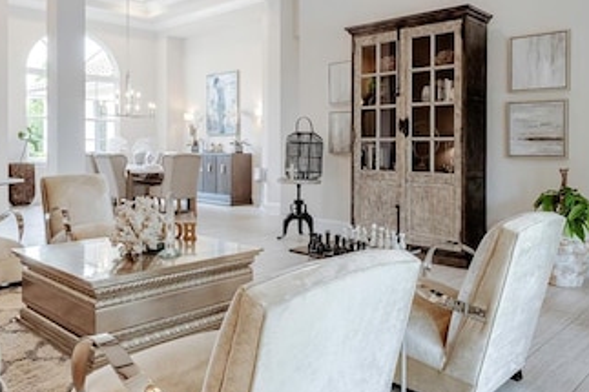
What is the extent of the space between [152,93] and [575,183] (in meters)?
9.77

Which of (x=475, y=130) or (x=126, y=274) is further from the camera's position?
(x=475, y=130)

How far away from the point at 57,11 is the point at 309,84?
304cm

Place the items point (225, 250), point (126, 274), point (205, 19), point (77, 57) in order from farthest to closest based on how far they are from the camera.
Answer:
point (205, 19)
point (77, 57)
point (225, 250)
point (126, 274)

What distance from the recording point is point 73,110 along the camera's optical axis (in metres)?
5.71

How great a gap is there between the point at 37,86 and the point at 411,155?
8312mm

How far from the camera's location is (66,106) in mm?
5641

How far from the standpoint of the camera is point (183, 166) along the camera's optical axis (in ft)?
26.5

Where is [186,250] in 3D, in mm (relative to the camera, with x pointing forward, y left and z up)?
(3314, 680, -342)

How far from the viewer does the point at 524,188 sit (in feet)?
15.3

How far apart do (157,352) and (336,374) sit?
2.56ft

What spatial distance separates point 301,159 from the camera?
643 centimetres

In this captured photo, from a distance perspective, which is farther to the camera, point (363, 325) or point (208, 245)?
point (208, 245)

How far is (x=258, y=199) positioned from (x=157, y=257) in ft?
22.3

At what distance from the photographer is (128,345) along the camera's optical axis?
2.76 metres

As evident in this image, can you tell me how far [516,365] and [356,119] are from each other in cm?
357

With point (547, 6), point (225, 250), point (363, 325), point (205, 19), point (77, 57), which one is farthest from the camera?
point (205, 19)

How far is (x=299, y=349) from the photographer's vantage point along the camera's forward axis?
111 cm

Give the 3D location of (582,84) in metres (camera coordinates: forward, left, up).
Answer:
(4.22, -2.54, 0.98)

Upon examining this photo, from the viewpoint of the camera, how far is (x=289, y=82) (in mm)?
7893

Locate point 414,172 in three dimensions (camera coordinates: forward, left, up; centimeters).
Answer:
(504, -123, 25)

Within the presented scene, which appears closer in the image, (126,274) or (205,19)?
(126,274)

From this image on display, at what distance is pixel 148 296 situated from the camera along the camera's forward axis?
2.85m
